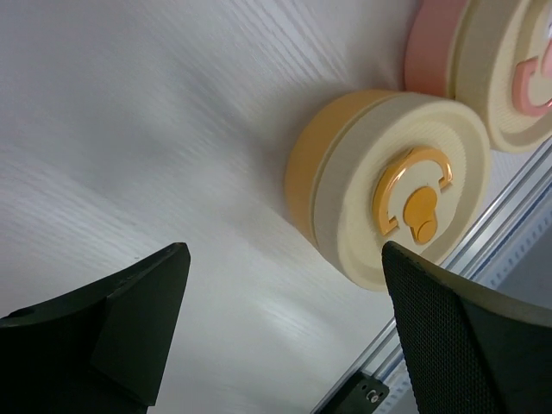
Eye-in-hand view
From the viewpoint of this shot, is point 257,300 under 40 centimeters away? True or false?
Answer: true
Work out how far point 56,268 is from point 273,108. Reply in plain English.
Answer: Point 273,108 lies at a distance from point 56,268 of about 14.6 centimeters.
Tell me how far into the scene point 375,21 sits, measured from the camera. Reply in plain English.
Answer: The photo places point 375,21 at a depth of 20.1 centimeters.
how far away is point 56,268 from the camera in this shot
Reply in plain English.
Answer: Judging by eye, point 56,268 is 17.5 centimeters from the camera.
